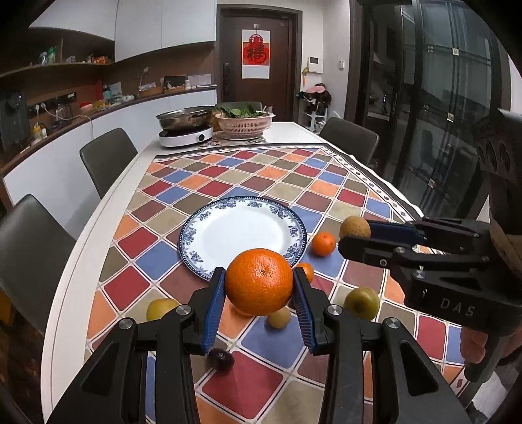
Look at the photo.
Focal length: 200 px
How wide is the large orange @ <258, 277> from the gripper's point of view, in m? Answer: 0.037
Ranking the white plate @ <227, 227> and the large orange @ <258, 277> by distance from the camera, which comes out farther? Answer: white plate
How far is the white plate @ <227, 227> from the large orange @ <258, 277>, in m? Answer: 0.273
